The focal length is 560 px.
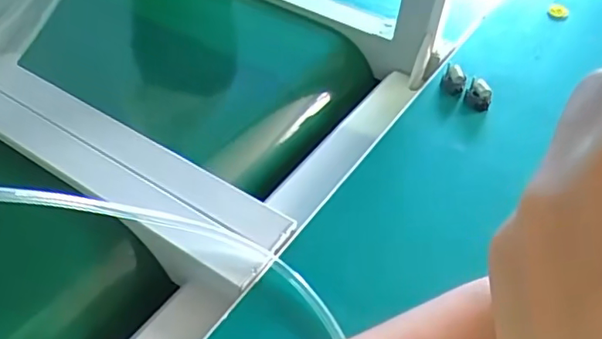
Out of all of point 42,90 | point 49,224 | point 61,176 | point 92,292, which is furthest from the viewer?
point 42,90

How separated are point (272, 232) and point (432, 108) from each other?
0.237m

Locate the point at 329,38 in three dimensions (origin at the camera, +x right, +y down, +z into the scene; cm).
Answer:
(3.5, -16.1, 69.9)

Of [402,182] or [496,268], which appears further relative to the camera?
[402,182]

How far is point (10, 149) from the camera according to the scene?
1.697ft

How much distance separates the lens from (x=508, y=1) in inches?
29.33

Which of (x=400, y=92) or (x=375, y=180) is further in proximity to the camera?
(x=400, y=92)

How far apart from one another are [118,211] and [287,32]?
1.234 ft

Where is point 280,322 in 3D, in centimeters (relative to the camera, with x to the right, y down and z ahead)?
(-1.5, 11.2, 41.0)

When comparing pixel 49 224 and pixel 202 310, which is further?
pixel 202 310

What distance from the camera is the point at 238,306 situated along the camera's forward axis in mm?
412

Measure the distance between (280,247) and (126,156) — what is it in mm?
173

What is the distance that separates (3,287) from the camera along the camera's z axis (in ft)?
1.259

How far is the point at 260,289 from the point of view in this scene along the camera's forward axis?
1.391 ft

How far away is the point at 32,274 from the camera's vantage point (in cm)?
38.9

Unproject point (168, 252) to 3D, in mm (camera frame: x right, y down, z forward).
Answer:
(-110, 69, 465)

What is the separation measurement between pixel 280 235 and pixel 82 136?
0.217 m

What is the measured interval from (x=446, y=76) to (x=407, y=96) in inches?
2.11

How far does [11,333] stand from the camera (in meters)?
0.397

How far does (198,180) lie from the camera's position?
0.492 metres

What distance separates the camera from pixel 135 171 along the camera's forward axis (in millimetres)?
497

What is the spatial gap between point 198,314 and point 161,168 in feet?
0.466

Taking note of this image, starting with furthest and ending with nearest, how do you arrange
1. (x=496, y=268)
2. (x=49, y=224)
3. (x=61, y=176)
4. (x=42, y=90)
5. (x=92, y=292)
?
(x=42, y=90) → (x=61, y=176) → (x=92, y=292) → (x=49, y=224) → (x=496, y=268)
